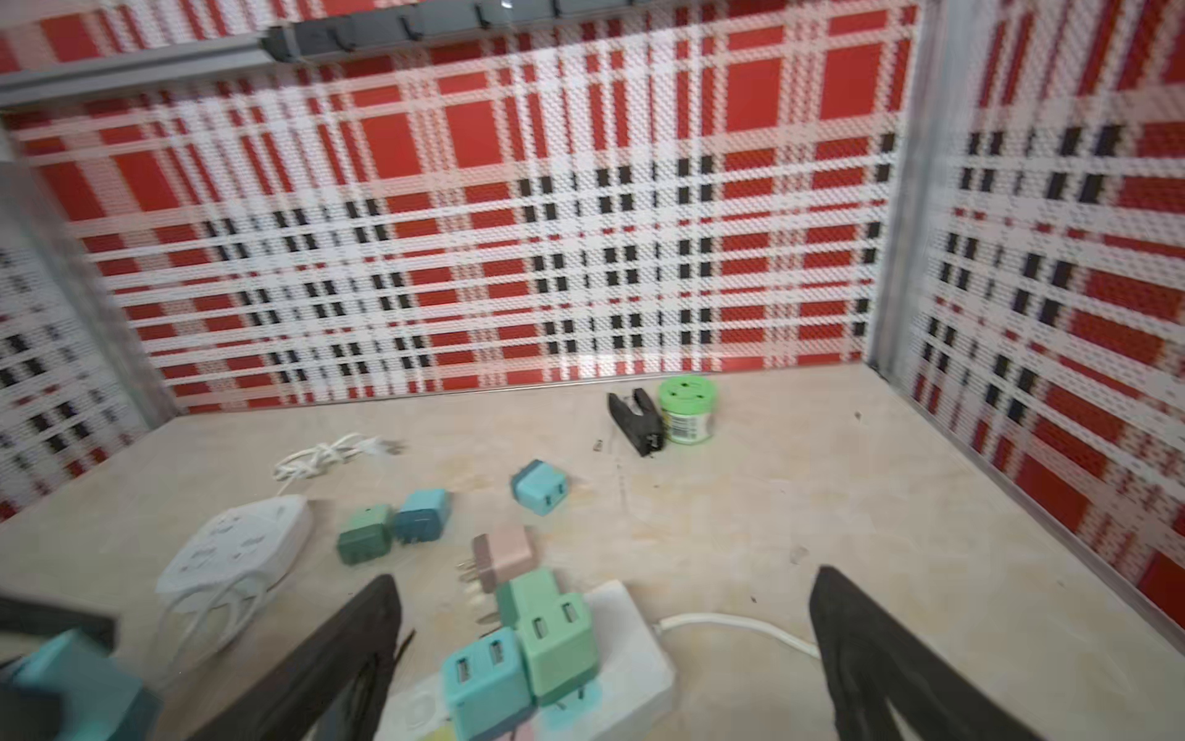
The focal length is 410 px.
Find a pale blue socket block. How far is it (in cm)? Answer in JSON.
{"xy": [487, 690], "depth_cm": 21.4}
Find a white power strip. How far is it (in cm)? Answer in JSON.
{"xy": [253, 538], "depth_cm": 38.6}
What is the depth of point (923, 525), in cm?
35.1
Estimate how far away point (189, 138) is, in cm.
56.1
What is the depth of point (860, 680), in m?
0.080
